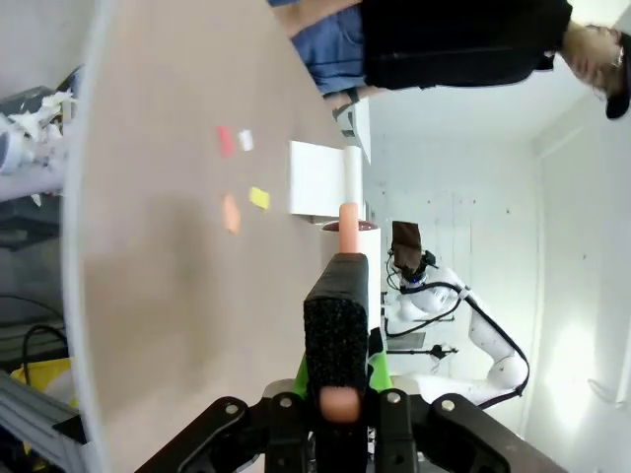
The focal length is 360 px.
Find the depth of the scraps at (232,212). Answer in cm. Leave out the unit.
31.6

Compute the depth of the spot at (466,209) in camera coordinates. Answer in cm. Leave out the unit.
377.7

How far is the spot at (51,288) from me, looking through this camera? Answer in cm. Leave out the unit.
82.5

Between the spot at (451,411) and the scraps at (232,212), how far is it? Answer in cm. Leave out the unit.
26.4

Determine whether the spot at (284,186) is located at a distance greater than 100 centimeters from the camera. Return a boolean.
False

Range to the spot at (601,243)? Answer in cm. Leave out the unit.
222.0

